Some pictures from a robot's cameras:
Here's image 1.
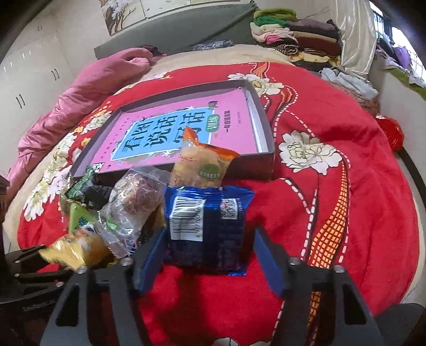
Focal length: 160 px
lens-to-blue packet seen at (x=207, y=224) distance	102 mm
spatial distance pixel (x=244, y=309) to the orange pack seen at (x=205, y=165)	115 mm
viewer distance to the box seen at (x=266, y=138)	163 mm
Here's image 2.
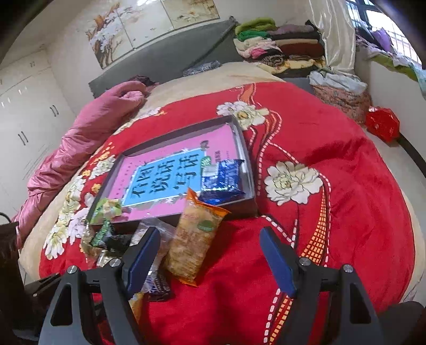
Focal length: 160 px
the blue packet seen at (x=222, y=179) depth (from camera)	206 mm
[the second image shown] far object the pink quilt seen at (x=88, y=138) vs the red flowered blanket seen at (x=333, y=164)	the pink quilt
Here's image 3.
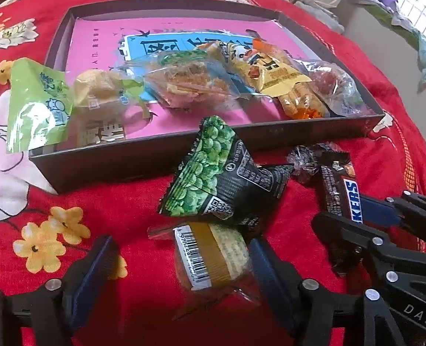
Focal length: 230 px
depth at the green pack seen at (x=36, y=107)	85 mm
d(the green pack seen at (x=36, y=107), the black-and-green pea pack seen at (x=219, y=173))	96 mm
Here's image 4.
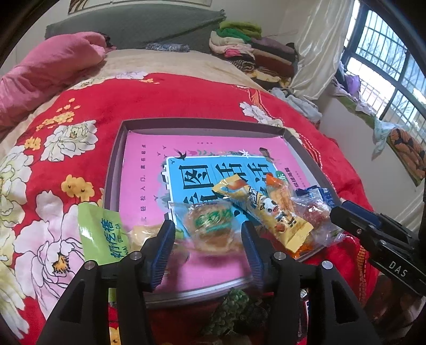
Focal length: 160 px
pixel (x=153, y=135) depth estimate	229 mm
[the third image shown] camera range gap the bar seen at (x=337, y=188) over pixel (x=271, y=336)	33 mm
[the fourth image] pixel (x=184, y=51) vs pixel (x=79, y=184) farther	pixel (x=184, y=51)
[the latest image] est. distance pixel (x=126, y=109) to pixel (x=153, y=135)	116 mm
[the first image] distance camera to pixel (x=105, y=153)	255 mm
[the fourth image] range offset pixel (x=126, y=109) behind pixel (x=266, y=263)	200 mm
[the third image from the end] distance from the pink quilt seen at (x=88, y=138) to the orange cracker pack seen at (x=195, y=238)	838 mm
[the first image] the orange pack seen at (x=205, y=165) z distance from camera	121 mm
